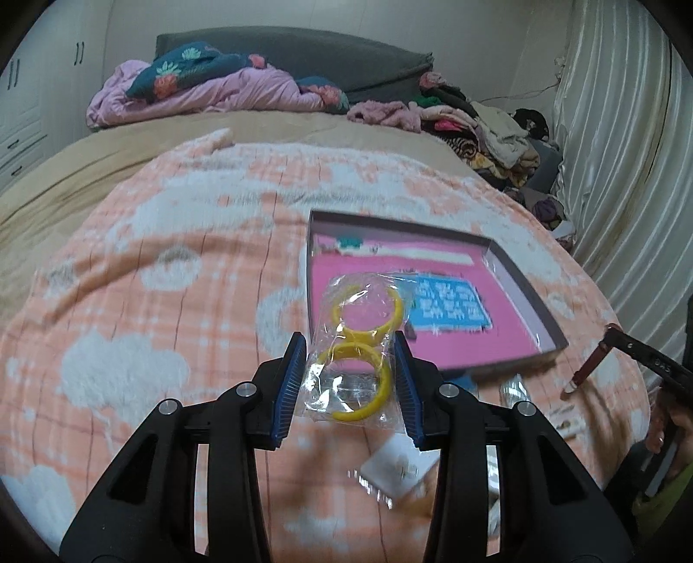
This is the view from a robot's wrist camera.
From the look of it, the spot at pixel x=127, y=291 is 21.5 centimeters from the camera.
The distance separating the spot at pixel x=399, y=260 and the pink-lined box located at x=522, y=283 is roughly 19.2 centimeters.
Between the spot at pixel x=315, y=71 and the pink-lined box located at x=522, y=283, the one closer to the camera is the pink-lined box located at x=522, y=283.
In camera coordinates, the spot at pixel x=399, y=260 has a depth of 34.7 centimeters.
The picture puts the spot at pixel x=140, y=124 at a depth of 82.0 centimeters.
